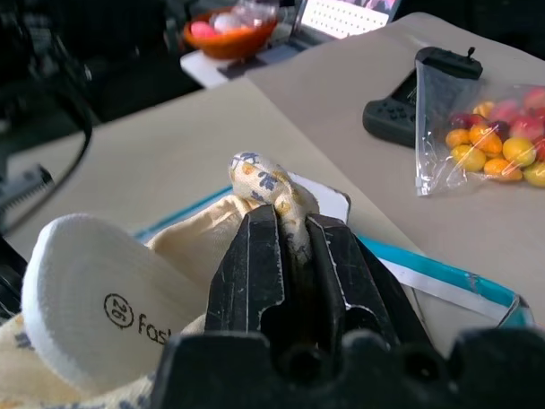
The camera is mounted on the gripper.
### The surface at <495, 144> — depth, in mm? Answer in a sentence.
The distance from the camera to the surface at <495, 144> is 366 mm.

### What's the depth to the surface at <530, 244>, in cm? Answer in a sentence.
The surface at <530, 244> lies at roughly 31.4 cm from the camera.

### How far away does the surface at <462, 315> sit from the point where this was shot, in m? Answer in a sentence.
Looking through the camera, the surface at <462, 315> is about 0.273 m away.

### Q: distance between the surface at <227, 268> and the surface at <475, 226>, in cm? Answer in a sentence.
The actual distance between the surface at <227, 268> and the surface at <475, 226> is close to 32.9 cm.

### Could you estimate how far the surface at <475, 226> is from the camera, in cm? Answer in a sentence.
The depth of the surface at <475, 226> is 33.4 cm.

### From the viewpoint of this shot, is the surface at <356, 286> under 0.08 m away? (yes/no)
yes

